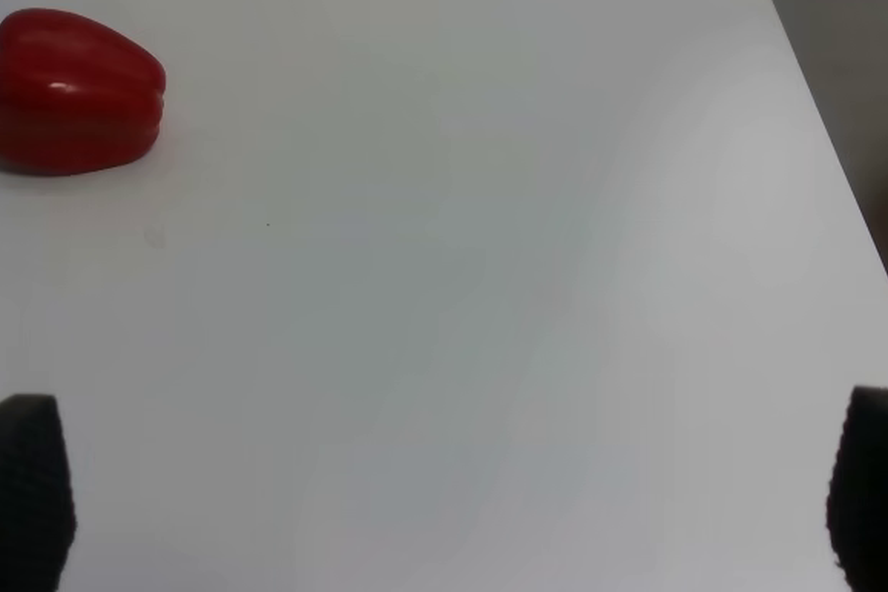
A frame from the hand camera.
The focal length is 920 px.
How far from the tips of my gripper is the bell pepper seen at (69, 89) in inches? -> Around 15.5 inches.
